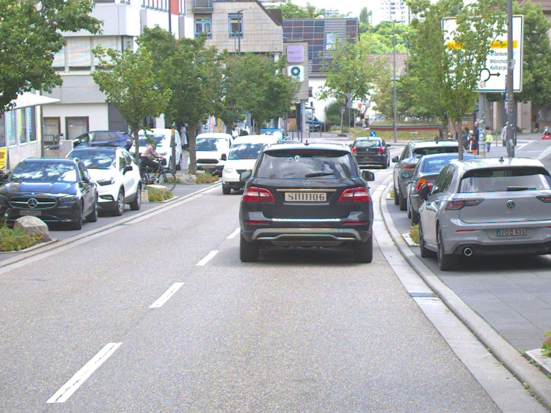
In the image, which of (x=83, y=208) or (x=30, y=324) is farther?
(x=83, y=208)

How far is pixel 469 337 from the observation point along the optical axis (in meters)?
13.0

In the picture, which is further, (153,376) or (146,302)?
(146,302)

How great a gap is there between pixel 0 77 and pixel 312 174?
7.44 m

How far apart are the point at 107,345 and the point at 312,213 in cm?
865

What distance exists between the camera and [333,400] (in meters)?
9.52

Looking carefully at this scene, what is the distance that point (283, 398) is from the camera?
9.56m

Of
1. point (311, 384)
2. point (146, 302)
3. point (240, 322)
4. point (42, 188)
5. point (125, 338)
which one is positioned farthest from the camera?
point (42, 188)

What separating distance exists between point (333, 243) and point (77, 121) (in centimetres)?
5910

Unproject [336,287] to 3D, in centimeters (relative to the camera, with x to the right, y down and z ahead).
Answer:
(72, 94, 1772)

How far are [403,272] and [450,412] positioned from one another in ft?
35.5

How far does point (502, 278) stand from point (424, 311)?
366 centimetres

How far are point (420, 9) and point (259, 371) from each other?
51.3ft

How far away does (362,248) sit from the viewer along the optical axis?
21429 millimetres

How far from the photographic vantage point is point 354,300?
16300 millimetres

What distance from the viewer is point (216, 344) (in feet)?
40.2

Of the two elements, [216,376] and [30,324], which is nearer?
[216,376]

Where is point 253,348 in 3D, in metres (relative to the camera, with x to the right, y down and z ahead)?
(-0.17, 1.13, 12.08)

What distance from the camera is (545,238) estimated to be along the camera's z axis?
61.8 ft

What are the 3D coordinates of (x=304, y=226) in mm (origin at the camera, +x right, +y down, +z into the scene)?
(399, 268, 20524)

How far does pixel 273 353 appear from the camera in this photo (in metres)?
11.8

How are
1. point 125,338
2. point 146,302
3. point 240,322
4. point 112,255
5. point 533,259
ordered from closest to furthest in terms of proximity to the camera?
point 125,338
point 240,322
point 146,302
point 533,259
point 112,255

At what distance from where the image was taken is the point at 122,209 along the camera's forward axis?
38.4m
